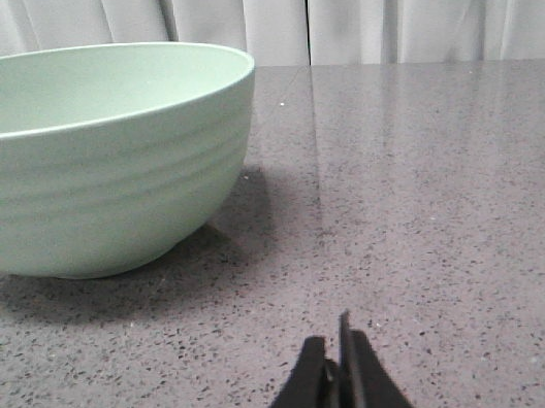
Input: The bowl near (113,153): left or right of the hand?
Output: Left
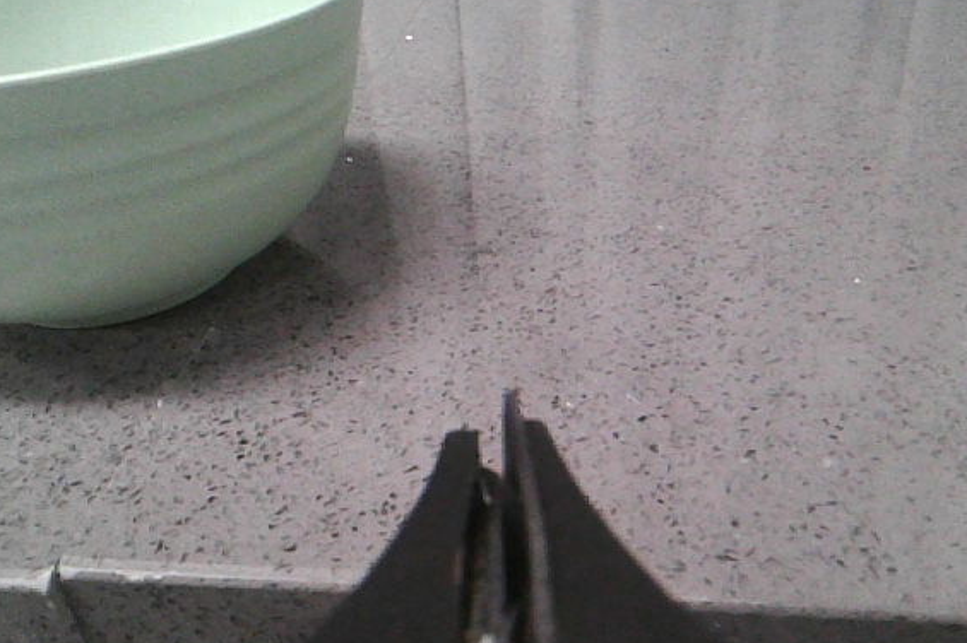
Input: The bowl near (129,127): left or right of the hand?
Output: Left
